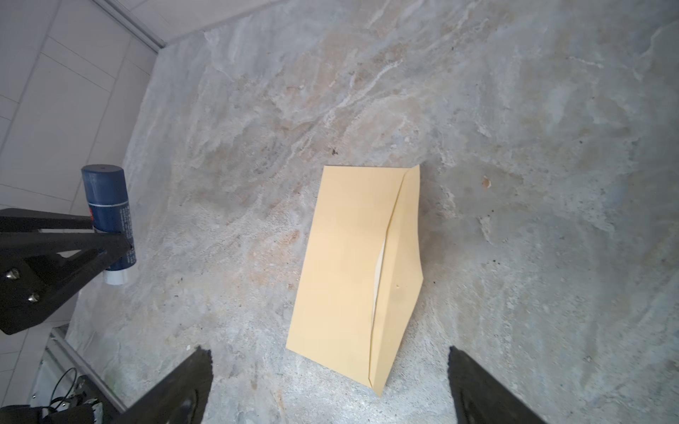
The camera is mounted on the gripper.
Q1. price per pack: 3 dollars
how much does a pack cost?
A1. 3 dollars

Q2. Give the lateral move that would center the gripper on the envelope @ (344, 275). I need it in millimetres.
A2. right: 23

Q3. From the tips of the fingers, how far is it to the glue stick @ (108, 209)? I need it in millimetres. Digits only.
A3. 209

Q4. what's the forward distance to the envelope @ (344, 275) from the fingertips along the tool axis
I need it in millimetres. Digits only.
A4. 161

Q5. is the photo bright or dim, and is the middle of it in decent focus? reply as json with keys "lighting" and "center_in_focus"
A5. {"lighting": "bright", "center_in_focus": true}

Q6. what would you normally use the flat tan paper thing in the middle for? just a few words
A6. holding letters or documents

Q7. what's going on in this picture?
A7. a tan envelope lies on a grey marbled surface, with dark gripper tips at the bottom and another black gripper holding a small blue tube with a white end at the left.

